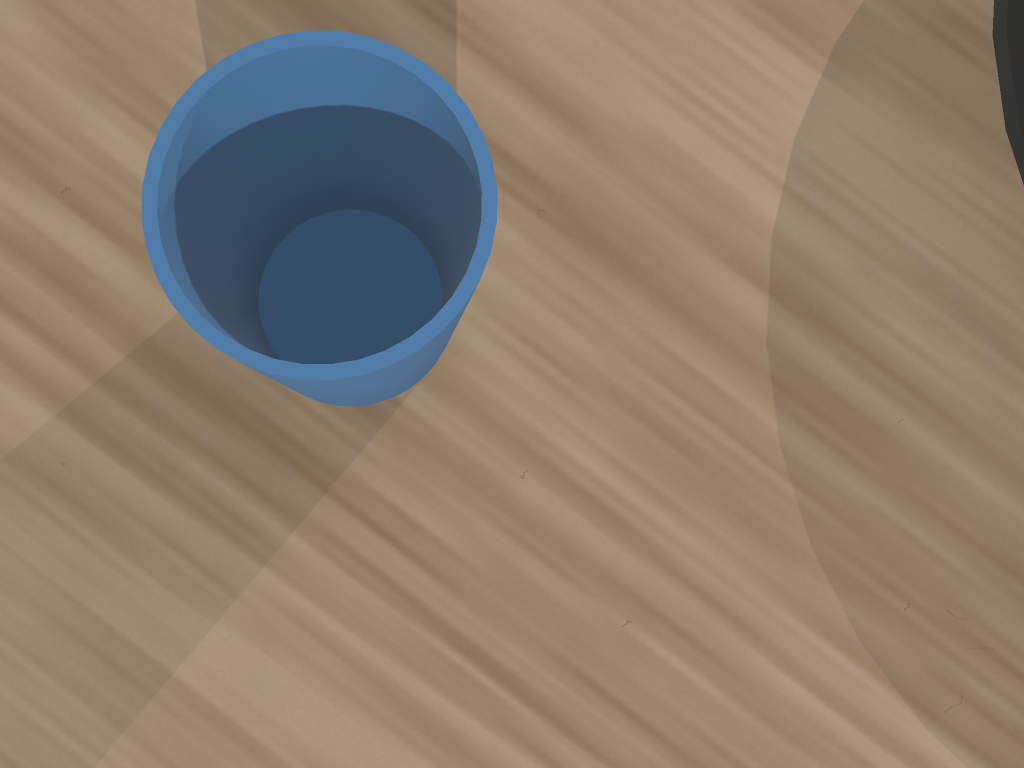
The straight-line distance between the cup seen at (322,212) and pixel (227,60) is 0.111 metres.
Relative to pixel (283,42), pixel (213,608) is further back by 0.100 metres.
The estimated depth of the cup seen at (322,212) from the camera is 0.702 metres.
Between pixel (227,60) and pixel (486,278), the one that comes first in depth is pixel (227,60).
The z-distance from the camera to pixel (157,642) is 0.694 metres.
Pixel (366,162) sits 0.666 metres from the camera.
